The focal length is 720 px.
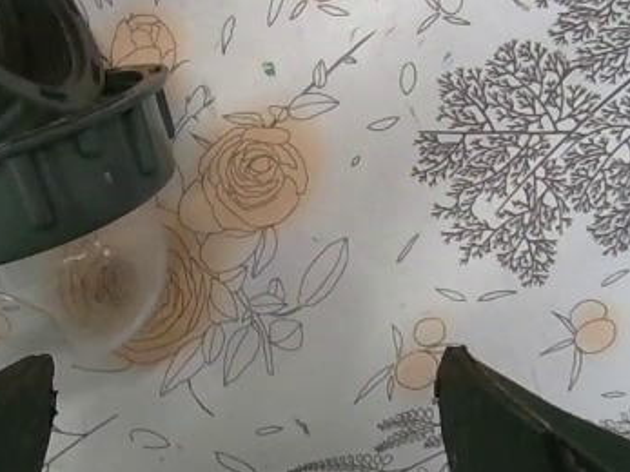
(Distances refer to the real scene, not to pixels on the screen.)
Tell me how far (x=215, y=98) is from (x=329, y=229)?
0.142 feet

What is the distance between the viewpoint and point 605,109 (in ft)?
0.60

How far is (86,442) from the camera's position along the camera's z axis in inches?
7.39

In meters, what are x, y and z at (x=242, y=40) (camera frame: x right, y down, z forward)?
(-0.018, -0.047, 0.174)

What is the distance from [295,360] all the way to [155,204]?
5.5 centimetres

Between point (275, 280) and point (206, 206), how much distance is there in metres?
0.03

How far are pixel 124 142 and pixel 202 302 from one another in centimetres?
6.7

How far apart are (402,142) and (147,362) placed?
0.09 m

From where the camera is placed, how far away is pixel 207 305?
0.18m

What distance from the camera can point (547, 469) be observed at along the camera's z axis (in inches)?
3.83

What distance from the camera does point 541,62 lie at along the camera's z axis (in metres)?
0.18

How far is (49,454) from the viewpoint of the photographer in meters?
0.19

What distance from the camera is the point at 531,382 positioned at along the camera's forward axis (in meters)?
0.19

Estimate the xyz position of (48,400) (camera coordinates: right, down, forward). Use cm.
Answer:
(-5.5, 3.4, 14.2)

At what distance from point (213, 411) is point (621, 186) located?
12.0 cm

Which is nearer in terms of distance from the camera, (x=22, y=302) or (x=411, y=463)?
(x=22, y=302)

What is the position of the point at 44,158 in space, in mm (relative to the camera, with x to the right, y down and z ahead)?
(-45, -13, 115)

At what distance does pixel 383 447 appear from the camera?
0.19 m

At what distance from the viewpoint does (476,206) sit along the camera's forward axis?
185 mm
